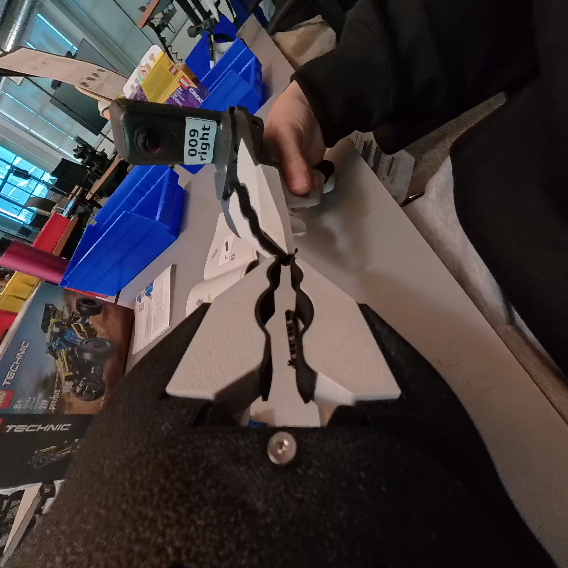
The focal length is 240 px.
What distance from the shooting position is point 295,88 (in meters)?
0.224

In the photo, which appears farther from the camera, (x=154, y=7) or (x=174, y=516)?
(x=154, y=7)

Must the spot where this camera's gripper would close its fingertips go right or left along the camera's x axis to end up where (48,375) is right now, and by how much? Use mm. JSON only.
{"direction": "left", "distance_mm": 311}

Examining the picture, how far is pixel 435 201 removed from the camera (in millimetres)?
254

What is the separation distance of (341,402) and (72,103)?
246.50 inches

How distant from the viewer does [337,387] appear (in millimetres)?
66

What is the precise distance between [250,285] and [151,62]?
665 mm

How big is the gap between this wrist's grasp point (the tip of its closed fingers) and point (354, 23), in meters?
0.222

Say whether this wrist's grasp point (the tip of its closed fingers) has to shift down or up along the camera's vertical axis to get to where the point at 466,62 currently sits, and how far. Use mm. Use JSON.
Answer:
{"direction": "up", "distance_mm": 177}

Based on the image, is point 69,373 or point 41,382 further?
point 69,373

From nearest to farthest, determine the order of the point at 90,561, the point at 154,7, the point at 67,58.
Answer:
the point at 90,561 < the point at 67,58 < the point at 154,7

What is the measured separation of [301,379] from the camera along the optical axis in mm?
76

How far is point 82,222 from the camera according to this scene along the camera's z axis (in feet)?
10.550

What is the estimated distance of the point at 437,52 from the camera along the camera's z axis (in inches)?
7.98

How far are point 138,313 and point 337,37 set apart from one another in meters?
0.998

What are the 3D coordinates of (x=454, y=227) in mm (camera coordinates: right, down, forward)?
(165, -55, 230)

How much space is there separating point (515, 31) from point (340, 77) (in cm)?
13.4

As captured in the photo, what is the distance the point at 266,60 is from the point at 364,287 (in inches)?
32.68

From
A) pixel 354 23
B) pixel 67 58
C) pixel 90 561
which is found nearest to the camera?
pixel 90 561

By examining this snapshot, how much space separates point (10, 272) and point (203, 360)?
2752mm

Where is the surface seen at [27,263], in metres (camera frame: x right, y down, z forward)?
(-0.552, -0.045, 0.512)

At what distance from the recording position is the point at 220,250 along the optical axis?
357 mm

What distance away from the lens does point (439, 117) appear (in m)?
0.253

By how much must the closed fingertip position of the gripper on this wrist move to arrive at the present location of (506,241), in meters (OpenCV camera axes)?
(0.155, -0.015, 0.013)

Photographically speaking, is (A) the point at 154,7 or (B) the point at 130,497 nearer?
(B) the point at 130,497

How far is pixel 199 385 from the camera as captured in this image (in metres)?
0.066

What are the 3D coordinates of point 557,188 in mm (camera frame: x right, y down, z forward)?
(165, -58, 144)
